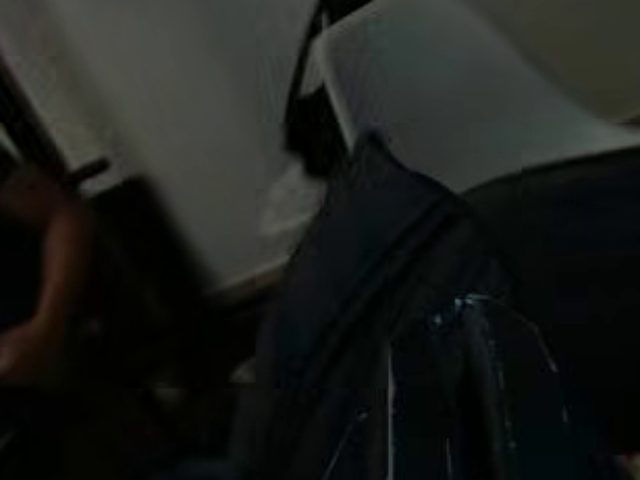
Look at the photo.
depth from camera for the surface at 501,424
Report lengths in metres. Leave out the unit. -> 0.077
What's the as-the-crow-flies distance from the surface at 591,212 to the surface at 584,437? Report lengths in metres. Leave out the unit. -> 0.317
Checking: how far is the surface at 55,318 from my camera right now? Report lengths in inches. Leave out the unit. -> 49.6
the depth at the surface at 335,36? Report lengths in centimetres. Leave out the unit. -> 109.1
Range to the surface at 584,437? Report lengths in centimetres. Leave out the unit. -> 7.8
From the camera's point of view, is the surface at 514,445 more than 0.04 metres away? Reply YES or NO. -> YES.
